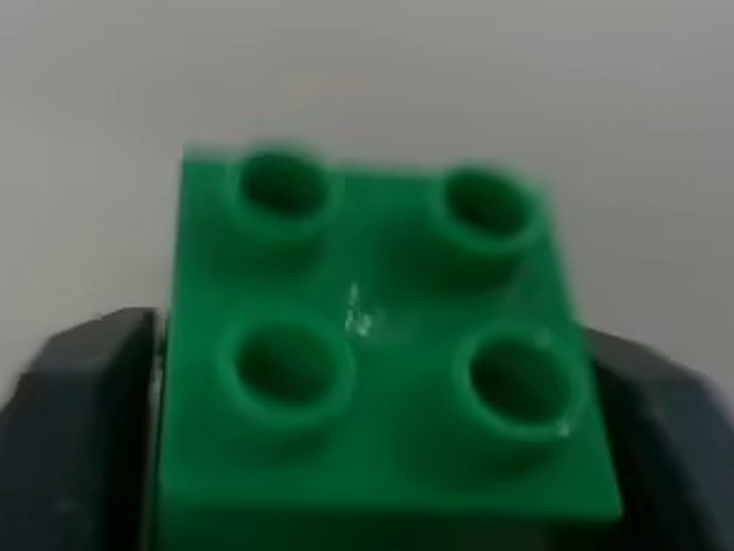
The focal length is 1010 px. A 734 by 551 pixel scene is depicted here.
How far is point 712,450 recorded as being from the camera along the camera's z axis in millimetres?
75

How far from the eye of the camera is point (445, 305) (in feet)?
0.26

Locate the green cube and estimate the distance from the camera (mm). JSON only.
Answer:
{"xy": [372, 366], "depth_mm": 75}

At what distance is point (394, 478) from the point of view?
0.07 meters

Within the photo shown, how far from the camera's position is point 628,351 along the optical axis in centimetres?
8.8

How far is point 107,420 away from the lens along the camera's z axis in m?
0.07

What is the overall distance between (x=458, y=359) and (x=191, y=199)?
2.7 centimetres

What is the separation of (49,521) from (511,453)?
0.03 metres

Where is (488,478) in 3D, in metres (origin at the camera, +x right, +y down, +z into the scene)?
(0.008, 0.014, 0.071)

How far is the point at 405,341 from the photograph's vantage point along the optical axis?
3.03 inches

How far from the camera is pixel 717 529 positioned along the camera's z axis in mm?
68

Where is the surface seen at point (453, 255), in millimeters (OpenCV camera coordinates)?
(6, -2, 78)

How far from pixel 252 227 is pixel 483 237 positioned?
0.058ft

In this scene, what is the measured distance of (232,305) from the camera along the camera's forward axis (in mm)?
77

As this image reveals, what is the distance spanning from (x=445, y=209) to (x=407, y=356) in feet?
0.04
